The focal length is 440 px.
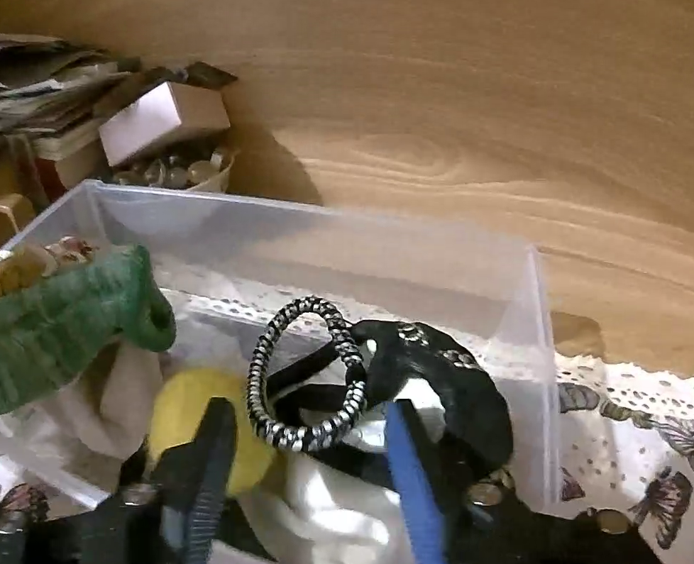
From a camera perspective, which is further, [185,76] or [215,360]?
[185,76]

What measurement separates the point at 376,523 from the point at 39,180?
314 mm

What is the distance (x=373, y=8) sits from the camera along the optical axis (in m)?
0.25

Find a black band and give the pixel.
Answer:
[441,375]

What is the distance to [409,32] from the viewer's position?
257 mm

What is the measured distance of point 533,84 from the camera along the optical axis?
0.26 metres

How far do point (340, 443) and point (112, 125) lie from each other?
0.27m

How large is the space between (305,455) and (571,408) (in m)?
0.15

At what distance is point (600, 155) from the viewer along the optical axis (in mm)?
267

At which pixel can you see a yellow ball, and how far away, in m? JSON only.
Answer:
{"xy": [186, 411], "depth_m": 0.130}

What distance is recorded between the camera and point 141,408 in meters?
0.17

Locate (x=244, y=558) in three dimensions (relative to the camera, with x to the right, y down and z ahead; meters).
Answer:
(-0.023, 0.064, 0.085)

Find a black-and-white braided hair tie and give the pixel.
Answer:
[314, 382]

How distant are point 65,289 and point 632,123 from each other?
13.31 inches

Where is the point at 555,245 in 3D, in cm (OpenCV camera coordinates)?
(16.4, -3.0, 31.8)

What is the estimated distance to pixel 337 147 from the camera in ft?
1.06

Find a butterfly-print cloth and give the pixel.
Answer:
(675, 474)

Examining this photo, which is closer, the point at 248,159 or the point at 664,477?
the point at 664,477

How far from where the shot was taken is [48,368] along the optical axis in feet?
0.40

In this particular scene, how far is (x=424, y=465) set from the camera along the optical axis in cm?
8.9

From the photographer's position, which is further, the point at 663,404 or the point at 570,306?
the point at 570,306

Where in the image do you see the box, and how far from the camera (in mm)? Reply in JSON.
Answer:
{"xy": [321, 233], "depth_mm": 216}
